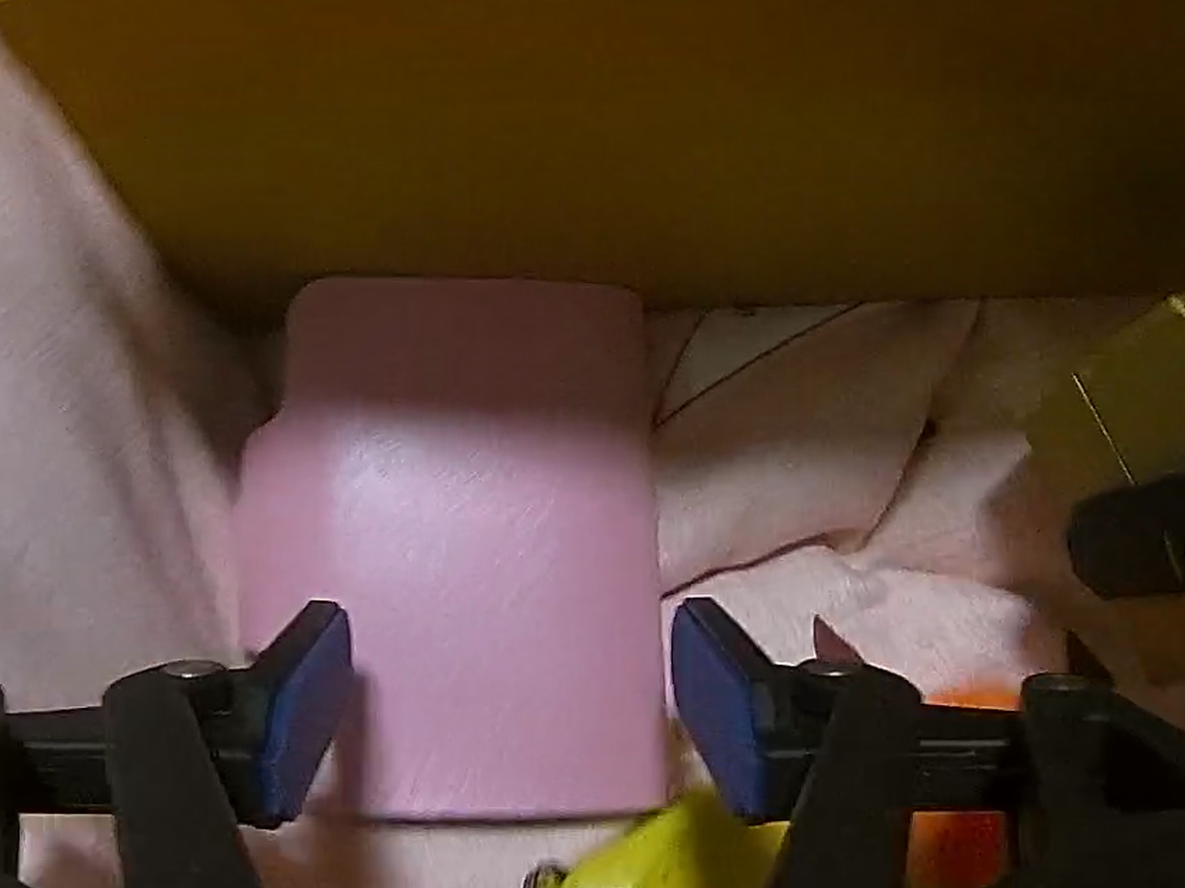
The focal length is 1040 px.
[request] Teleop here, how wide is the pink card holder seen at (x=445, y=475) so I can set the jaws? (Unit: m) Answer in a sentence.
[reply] Measured across, the pink card holder seen at (x=445, y=475) comes to 0.079 m.
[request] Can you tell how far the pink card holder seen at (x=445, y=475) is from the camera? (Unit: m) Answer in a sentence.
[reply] The pink card holder seen at (x=445, y=475) appears at a camera distance of 0.191 m.
